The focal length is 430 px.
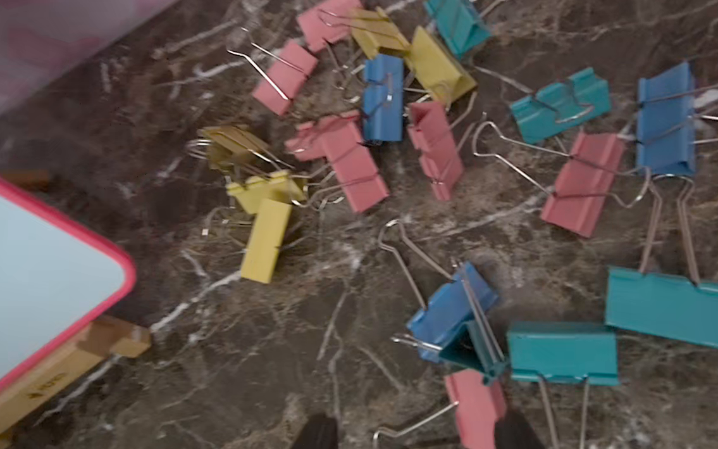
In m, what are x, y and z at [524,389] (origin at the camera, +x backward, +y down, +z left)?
(-0.222, 0.081, -0.088)

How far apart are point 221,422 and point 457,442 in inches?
6.38

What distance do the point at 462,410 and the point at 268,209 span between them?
167 millimetres

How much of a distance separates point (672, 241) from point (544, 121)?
0.09 meters

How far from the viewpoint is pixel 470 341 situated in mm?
232

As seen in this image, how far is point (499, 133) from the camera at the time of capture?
254 mm

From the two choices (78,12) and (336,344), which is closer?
(336,344)

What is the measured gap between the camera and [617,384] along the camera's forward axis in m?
0.20

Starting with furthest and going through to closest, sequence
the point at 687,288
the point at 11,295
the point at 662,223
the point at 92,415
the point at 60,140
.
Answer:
the point at 60,140 → the point at 92,415 → the point at 11,295 → the point at 662,223 → the point at 687,288

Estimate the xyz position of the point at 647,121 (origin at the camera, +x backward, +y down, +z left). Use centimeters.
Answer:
(-21.2, -5.2, -15.7)

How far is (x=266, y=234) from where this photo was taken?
0.961 ft

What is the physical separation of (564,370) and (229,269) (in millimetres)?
236

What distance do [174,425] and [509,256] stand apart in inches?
10.12

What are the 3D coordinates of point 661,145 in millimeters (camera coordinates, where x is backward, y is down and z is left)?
(-202, -38, -158)

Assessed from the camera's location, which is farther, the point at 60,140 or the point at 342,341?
the point at 60,140

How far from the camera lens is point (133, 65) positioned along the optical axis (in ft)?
1.46

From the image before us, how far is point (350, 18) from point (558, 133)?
0.17 m

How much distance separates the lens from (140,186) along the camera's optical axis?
398 mm

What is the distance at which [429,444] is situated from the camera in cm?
23.9

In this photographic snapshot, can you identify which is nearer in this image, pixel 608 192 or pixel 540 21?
pixel 608 192

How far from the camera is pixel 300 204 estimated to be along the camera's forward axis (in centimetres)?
31.3

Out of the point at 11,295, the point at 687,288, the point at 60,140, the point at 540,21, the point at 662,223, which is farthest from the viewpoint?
the point at 60,140

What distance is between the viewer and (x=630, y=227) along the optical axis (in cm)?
21.2
